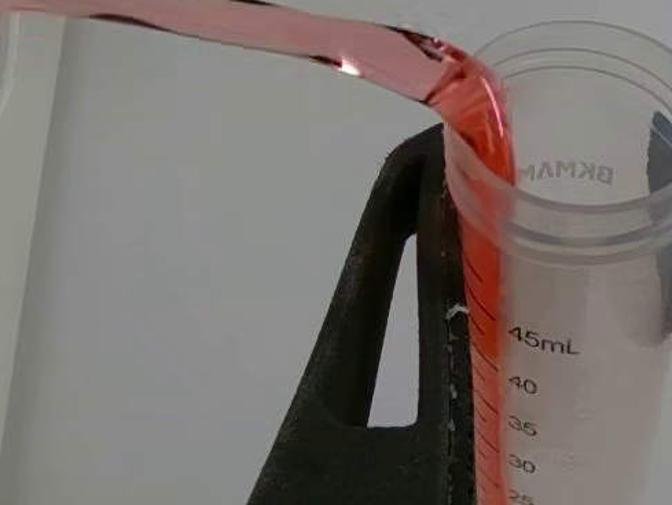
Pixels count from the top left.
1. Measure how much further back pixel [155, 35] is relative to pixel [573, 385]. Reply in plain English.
Estimated 23.7 cm.
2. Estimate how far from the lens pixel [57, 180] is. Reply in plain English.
Maybe 38.3 cm.
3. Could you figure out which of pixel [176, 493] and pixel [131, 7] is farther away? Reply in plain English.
Pixel [131, 7] is more distant.
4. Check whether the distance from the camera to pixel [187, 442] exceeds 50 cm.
No
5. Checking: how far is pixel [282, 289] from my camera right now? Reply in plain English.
36.0 cm, roughly.
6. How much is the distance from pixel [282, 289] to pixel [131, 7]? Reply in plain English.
14.4 cm
